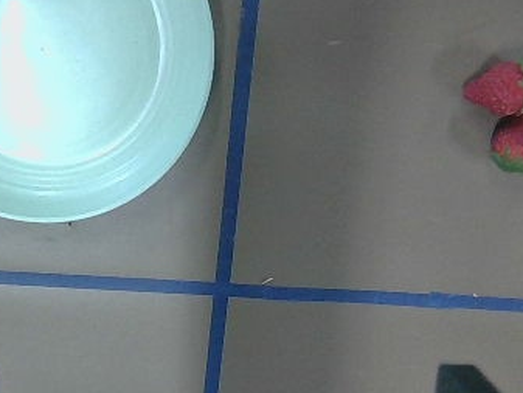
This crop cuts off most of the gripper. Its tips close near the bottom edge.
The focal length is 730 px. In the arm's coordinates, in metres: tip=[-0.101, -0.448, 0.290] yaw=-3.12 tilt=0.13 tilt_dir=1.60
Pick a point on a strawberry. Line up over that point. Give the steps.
Strawberry: at (503, 89)
Where the gripper would land: (192, 117)
Gap right in the picture ≈ 0.172 m
Gap up in the picture ≈ 0.012 m
Picture right, in the arm's axes = (cos(yaw), sin(yaw)) = (cos(-3.12), sin(-3.12)) = (-1.000, -0.022)
Picture up, in the arm's axes = (-sin(yaw), cos(yaw)) = (0.022, -1.000)
Move = gap right × picture right + gap up × picture up = 0.172 × (-1.000, -0.022) + 0.012 × (0.022, -1.000) = (-0.172, -0.016) m
Target = tip + move = (-0.101, -0.448) + (-0.172, -0.016) = (-0.273, -0.464) m
Distance to move = √((-0.172)² + (-0.016)²) = 0.173 m
Already lined up (within 0.02 m)? 0.173 ≥ 0.02, so no
